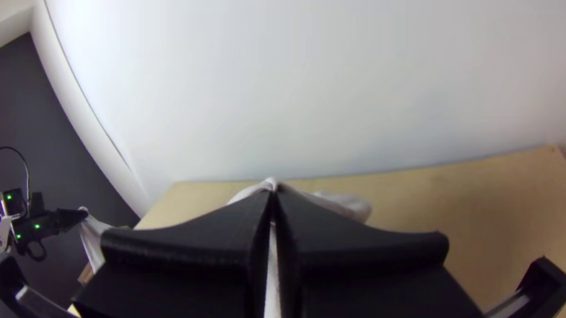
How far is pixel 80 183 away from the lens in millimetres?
1322

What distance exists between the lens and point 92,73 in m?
0.705

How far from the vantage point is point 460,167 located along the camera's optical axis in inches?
15.77

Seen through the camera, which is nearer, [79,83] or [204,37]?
[204,37]

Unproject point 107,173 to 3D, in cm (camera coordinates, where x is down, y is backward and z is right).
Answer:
(12.2, -127.3, -108.7)

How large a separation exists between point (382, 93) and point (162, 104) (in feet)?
1.940

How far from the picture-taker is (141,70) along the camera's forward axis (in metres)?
0.598

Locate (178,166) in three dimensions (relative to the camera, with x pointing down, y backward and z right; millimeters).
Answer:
(35, -839, -373)

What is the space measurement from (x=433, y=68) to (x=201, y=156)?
66.9 centimetres

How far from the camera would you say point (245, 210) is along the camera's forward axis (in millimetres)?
73

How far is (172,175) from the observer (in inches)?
35.42

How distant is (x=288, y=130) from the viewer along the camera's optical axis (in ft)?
1.866

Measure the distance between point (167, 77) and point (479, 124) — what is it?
2.473 feet

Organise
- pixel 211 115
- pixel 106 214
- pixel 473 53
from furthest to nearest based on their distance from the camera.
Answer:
pixel 106 214 > pixel 211 115 > pixel 473 53

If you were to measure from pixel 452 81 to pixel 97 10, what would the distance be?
0.954m

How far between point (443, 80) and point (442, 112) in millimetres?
68

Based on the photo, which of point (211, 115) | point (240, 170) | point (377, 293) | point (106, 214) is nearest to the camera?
point (377, 293)

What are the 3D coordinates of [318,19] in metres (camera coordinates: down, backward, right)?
(-0.242, -0.382, 0.065)

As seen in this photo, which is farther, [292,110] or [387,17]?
[292,110]

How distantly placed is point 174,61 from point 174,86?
0.075 metres

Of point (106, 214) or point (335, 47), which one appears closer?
point (335, 47)

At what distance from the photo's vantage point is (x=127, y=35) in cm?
53.3

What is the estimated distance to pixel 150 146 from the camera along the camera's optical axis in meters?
0.830
